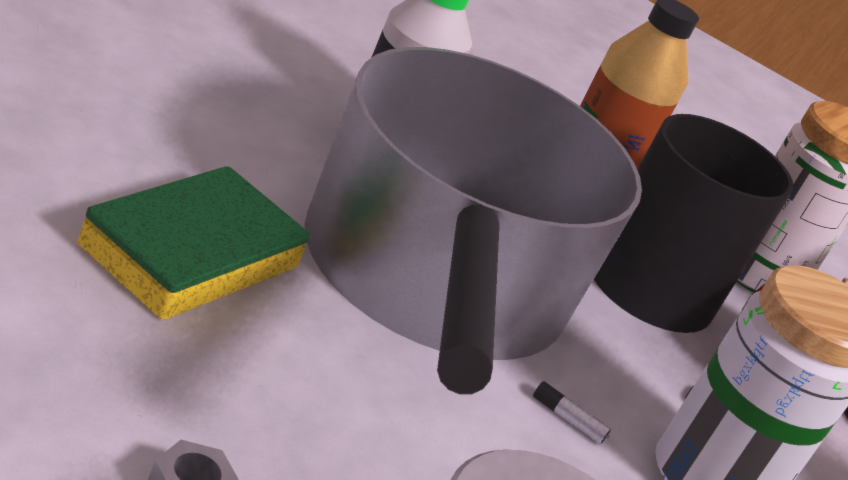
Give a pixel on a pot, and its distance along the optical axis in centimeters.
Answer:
(417, 217), 72.7 centimeters

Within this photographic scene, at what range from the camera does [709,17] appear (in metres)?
3.62

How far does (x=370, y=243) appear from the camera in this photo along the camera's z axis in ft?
2.46

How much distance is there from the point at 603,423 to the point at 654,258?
0.14m

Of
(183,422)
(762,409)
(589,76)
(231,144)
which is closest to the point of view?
(183,422)

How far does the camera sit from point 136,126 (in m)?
0.83

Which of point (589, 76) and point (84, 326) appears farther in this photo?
point (589, 76)

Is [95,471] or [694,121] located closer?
[95,471]

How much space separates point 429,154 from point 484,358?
1.116ft

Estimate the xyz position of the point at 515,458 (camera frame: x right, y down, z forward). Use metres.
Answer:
(0.033, 0.079, 0.513)

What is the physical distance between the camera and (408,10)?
87.8 centimetres

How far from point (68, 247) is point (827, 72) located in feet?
10.40

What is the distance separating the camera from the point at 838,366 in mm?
675

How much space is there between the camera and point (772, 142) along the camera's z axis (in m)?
1.17

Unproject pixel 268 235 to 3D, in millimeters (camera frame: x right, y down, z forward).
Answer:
(-82, -2, 748)

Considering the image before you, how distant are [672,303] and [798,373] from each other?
18.6cm

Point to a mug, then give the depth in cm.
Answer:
(693, 223), 82.9 cm

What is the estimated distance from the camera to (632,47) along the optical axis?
922 mm

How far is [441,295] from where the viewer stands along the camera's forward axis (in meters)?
0.74
